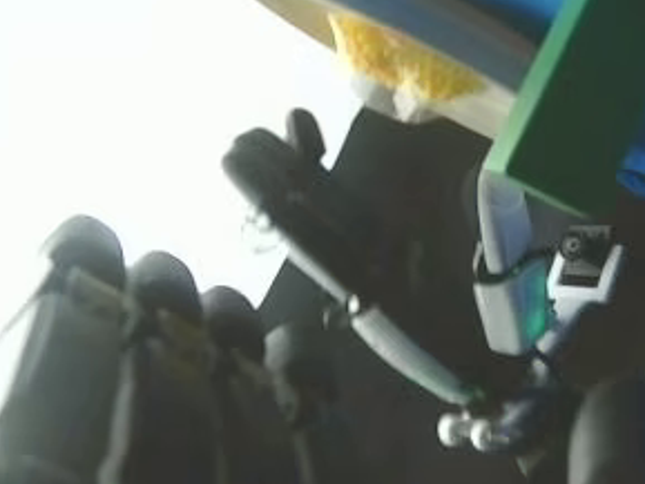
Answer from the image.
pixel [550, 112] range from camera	176 millimetres
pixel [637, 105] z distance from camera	175 millimetres
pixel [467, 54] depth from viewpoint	255 millimetres
